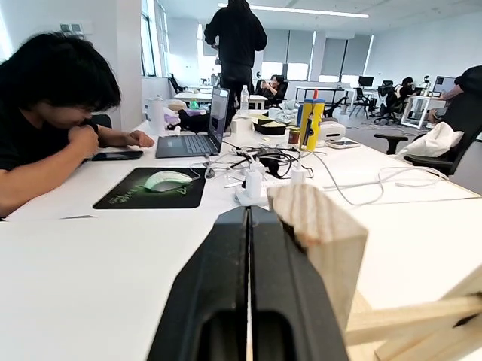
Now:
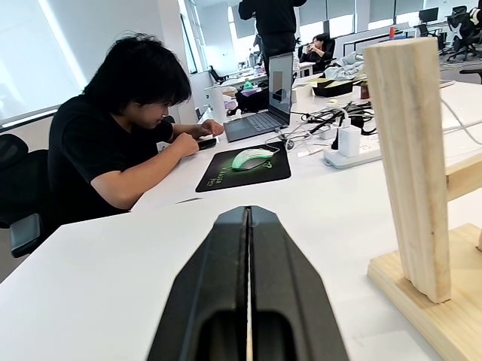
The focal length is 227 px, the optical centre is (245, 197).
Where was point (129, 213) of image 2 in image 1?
[4, 223]
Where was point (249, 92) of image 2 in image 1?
[193, 112]
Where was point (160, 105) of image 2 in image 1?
[80, 109]
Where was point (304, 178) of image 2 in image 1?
[209, 211]
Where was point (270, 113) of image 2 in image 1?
[208, 138]
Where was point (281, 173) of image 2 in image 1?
[191, 201]
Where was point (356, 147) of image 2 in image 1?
[258, 190]
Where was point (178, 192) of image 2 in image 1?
[71, 205]
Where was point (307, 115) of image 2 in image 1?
[237, 148]
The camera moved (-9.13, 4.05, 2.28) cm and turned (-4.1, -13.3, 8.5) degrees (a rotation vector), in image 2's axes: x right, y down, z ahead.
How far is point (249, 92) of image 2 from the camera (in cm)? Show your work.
Match in image 1: (193, 112)
Lens distortion: small
Without the rotation = (193, 112) rotated by (4.1, 13.3, -8.5) degrees = (233, 101)
Parallax in x = 233 - 249 = -16 px
Pixels from centre = 233 - 245 = -12 px
Depth = (focal length * move right - pixels from centre * move ahead) / parallax = (227 * (-9.13) - (-12) * 2.28) / (-16) = (-2072.51 - (-27.36)) / (-16) = -2045.15 / (-16) = 127.8 cm
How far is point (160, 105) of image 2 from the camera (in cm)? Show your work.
Match in image 1: (80, 109)
Lens distortion: small
Without the rotation = (80, 109) rotated by (4.1, 13.3, -8.5) degrees = (136, 122)
Parallax in x = 136 - 160 = -24 px
Pixels from centre = 136 - 245 = -109 px
Depth = (focal length * move right - pixels from centre * move ahead) / parallax = (227 * (-9.13) - (-109) * 2.28) / (-24) = (-2072.51 - (-248.52)) / (-24) = -1823.99 / (-24) = 76.0 cm
